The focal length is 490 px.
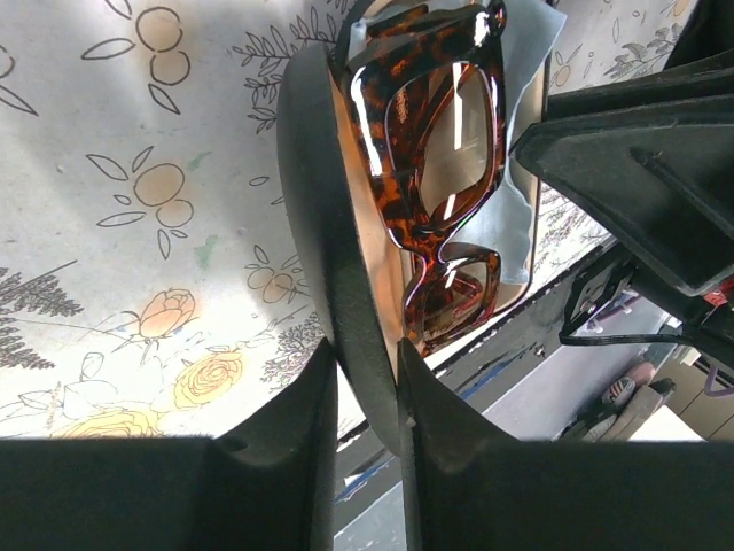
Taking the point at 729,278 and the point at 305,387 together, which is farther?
the point at 729,278

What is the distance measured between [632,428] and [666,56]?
2.406 feet

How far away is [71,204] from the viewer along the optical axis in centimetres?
11.6

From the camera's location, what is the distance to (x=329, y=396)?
0.316 feet

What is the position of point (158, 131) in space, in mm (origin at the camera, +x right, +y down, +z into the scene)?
(-49, -34, 118)

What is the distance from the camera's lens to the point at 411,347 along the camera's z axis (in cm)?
13.1

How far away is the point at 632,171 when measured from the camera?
153mm

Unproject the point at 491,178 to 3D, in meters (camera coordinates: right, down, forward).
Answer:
(0.038, -0.030, 0.150)

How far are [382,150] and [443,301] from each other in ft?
0.205

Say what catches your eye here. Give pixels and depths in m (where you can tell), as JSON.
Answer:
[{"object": "sunglasses", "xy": [438, 138], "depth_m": 0.134}, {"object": "open glasses case", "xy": [320, 207]}]

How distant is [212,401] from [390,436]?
8.4cm

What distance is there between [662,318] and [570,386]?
146 mm

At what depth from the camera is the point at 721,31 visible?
0.839 ft

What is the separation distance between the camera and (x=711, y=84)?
0.151 m

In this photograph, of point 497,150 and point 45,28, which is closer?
point 45,28

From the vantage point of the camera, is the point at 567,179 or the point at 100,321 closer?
the point at 100,321

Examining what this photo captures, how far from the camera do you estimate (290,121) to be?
0.109 m

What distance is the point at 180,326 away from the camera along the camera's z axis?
0.520 feet
